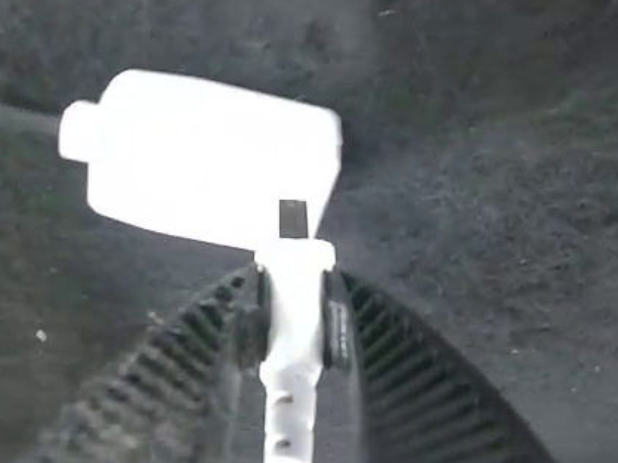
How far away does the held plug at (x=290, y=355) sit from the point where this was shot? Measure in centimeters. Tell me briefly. From the viewpoint of this photo, the held plug at (x=290, y=355) is 12.2 cm away.
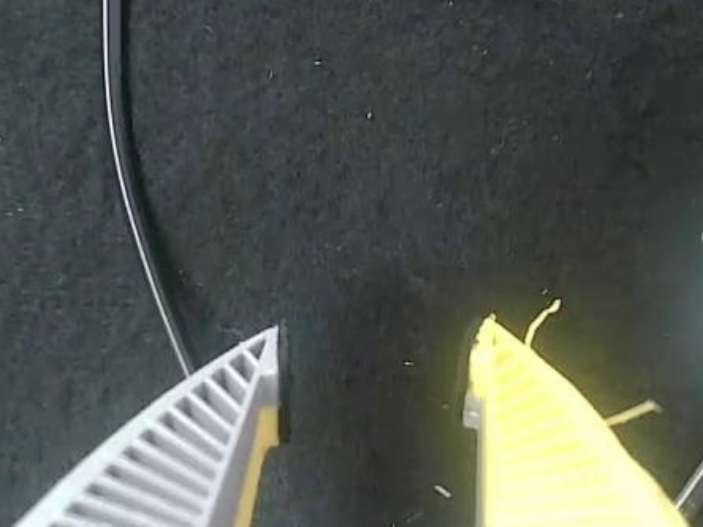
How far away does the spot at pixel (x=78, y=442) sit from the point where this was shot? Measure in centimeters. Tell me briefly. From the viewpoint of this photo, the spot at pixel (x=78, y=442) is 15.2 cm away.
